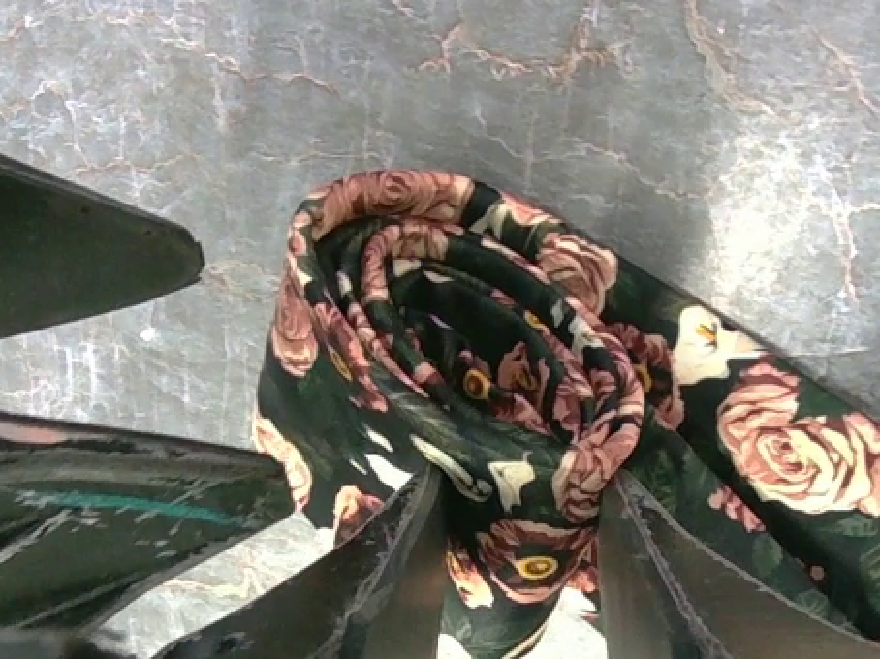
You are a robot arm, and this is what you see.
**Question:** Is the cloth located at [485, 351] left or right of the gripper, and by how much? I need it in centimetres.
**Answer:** 0.7 left

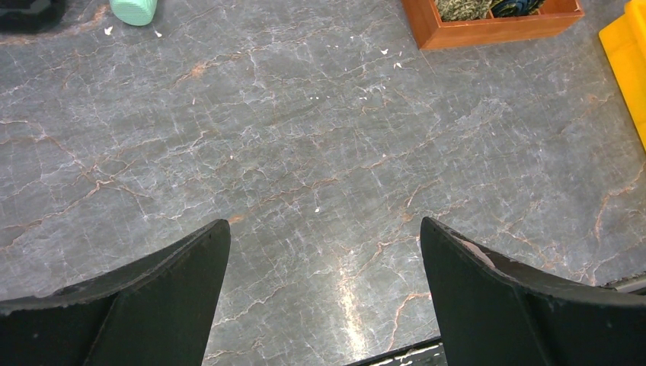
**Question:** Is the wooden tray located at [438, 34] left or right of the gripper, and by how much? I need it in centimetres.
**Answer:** 14.3 right

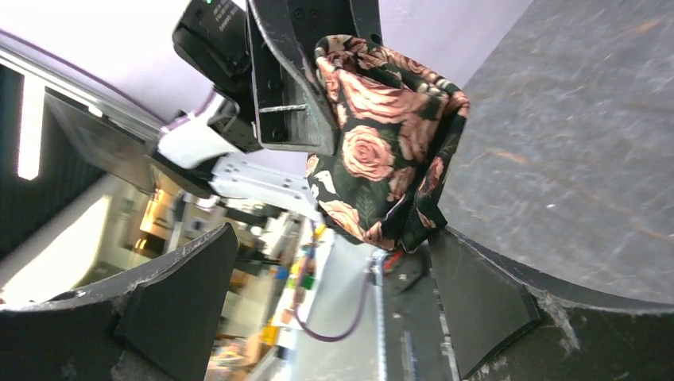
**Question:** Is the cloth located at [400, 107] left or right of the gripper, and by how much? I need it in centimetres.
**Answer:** 2.5 right

